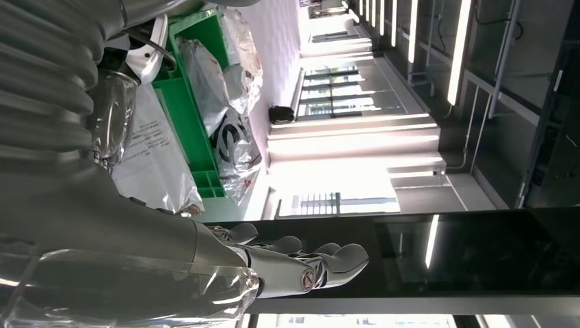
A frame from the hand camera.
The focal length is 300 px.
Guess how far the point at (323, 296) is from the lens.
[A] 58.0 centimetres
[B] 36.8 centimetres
B
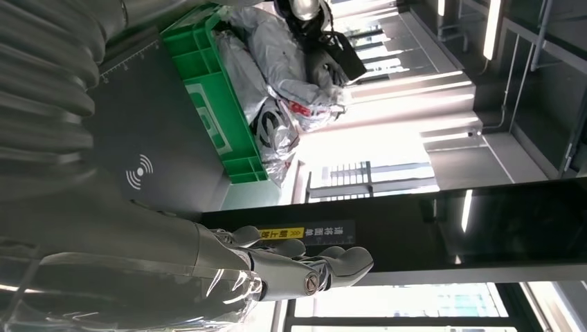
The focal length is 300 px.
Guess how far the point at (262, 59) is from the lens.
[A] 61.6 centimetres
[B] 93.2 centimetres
A
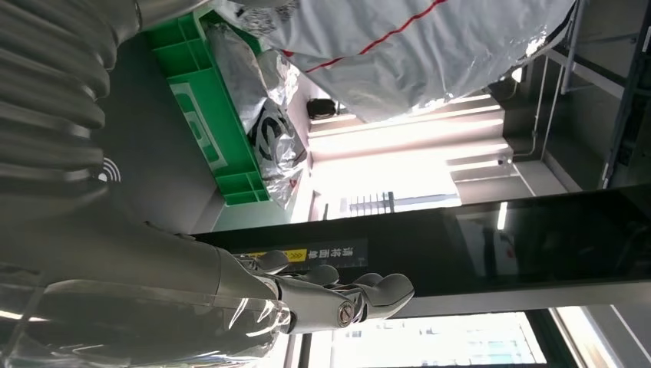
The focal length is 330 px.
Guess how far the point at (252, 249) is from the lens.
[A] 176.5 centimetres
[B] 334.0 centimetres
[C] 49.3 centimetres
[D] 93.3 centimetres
C
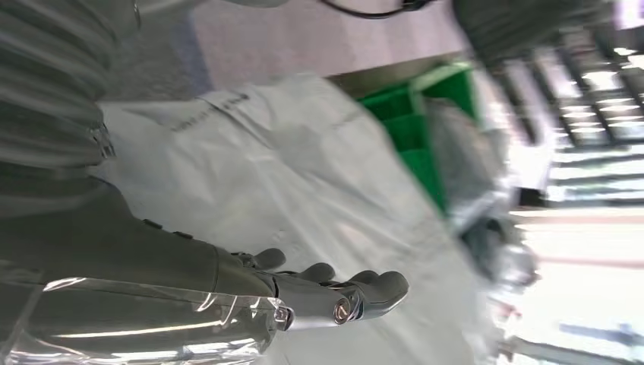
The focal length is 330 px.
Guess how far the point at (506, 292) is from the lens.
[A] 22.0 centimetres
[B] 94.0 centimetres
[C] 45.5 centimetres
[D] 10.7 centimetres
C
